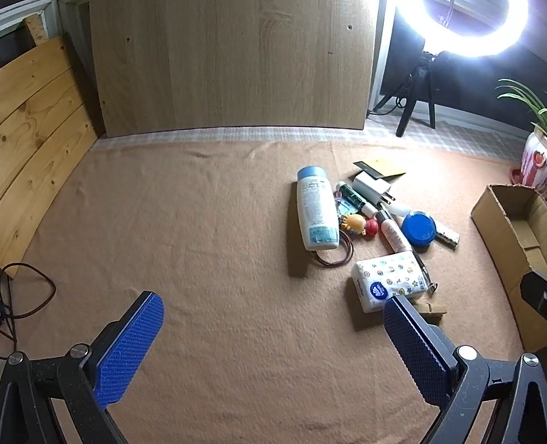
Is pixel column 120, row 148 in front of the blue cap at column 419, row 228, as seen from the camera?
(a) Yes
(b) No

(b) No

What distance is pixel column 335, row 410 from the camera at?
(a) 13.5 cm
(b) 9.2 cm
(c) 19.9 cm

(c) 19.9 cm

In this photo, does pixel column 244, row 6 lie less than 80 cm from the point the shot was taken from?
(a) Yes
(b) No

(a) Yes

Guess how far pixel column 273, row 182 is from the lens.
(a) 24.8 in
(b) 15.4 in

(b) 15.4 in

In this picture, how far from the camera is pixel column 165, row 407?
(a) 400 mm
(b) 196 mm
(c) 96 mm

(b) 196 mm

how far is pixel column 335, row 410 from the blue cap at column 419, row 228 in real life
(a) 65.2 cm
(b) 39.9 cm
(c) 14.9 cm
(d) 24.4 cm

(d) 24.4 cm

